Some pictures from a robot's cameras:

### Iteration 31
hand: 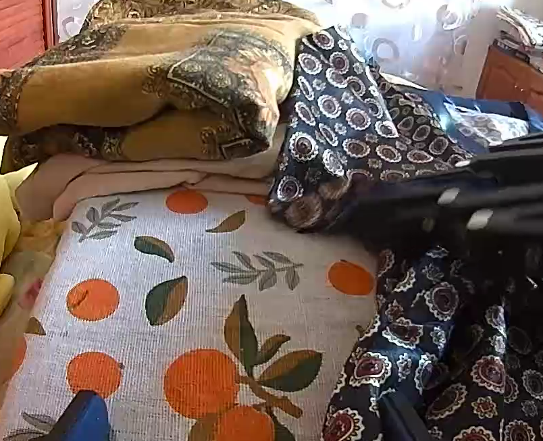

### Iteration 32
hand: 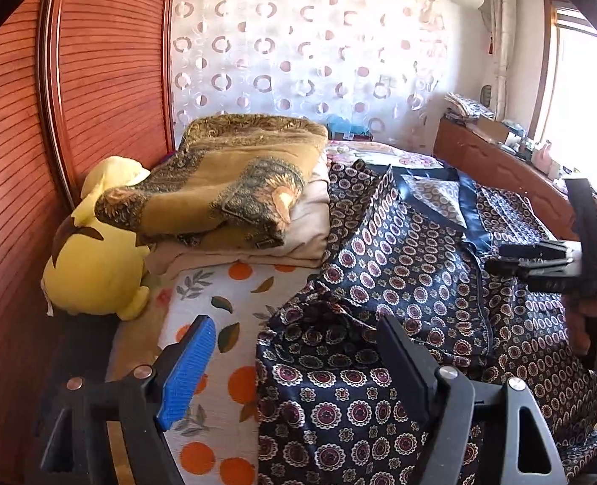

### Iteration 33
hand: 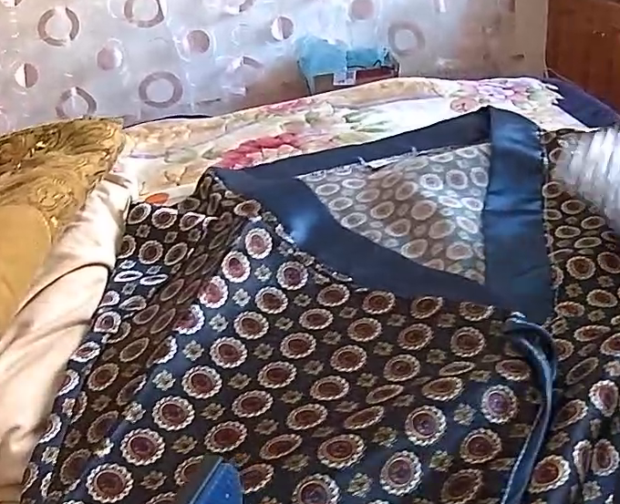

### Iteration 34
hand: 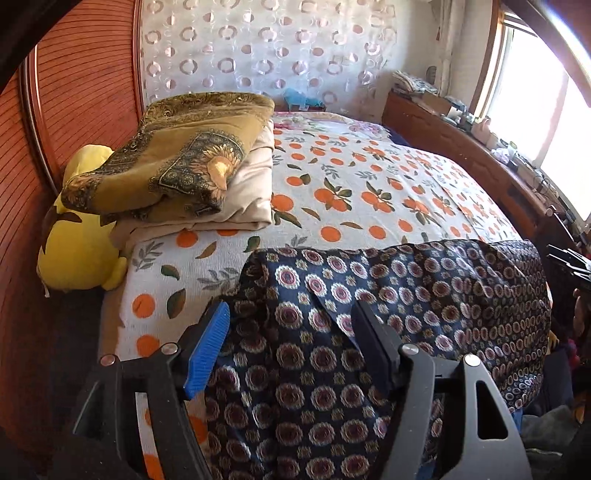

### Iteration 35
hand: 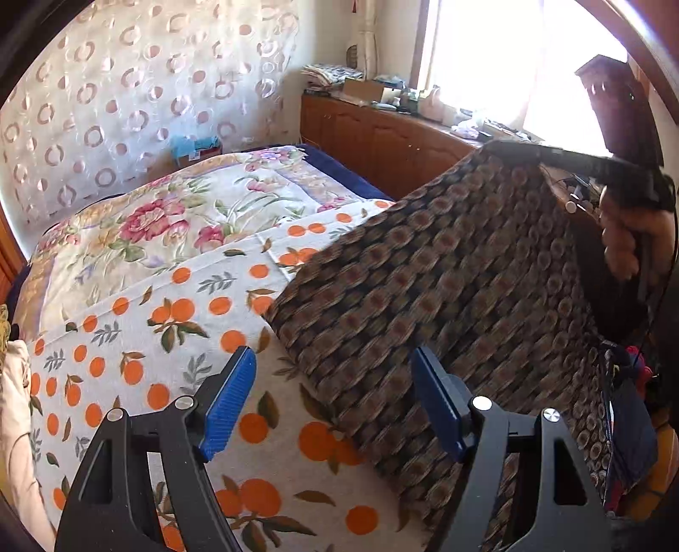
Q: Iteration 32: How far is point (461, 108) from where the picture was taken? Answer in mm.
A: 1572 mm
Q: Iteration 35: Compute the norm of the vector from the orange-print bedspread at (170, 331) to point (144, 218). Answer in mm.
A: 793 mm
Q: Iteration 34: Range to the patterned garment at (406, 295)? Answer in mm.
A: 162 mm
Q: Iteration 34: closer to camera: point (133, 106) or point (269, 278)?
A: point (269, 278)
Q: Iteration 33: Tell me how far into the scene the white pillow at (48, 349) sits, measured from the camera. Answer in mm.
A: 250 mm
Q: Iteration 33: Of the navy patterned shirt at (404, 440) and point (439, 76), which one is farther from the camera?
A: point (439, 76)
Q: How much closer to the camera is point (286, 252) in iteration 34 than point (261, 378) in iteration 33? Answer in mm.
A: 77 mm
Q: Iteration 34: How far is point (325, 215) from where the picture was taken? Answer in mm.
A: 240 mm
